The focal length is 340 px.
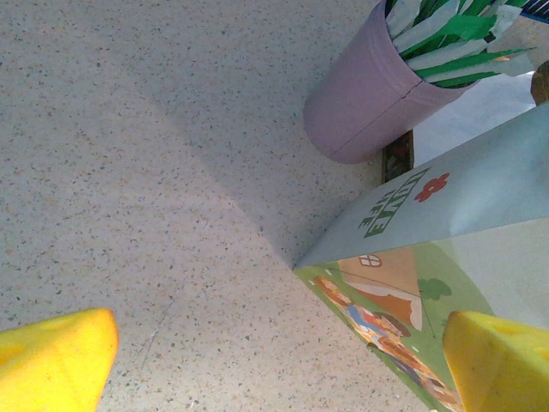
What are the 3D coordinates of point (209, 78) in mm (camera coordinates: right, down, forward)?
(-71, -140, 367)

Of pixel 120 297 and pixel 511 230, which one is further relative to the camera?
pixel 120 297

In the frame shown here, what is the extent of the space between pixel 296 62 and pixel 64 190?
0.955 ft

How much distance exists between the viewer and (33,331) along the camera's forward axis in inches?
2.97

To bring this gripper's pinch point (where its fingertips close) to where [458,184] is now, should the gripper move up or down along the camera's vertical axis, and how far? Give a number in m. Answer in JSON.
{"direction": "up", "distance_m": 0.044}

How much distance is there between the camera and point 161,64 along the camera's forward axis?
354mm

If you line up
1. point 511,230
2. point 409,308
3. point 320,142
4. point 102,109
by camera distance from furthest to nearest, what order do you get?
point 320,142, point 102,109, point 409,308, point 511,230

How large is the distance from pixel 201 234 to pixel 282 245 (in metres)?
0.083

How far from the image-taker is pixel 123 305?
28.8 cm

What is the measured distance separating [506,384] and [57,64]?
0.402 m

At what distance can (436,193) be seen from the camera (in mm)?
172

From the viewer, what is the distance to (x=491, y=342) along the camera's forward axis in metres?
0.073

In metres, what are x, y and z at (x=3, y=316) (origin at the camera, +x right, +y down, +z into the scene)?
(-0.214, 0.087, 0.261)

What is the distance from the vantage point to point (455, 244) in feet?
0.431

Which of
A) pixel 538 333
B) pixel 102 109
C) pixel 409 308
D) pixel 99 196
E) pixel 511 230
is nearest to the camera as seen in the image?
pixel 538 333

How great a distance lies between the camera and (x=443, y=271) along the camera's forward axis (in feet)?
0.469

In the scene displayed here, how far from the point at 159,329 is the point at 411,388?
257 mm

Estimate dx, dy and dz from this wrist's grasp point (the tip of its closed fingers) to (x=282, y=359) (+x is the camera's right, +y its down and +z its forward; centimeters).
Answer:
(0.7, 11.2, 22.3)

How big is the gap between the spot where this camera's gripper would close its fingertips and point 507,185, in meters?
0.105

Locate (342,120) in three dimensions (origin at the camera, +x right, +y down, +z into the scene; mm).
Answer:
(67, -83, 327)

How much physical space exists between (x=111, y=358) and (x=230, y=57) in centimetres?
35.9

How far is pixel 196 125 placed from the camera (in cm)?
34.8

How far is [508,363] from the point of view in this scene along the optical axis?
0.068 m

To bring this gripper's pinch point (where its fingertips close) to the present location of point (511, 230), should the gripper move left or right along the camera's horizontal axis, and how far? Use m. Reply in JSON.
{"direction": "right", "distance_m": 0.080}

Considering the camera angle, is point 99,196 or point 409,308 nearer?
point 409,308

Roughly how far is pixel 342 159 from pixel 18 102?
1.068ft
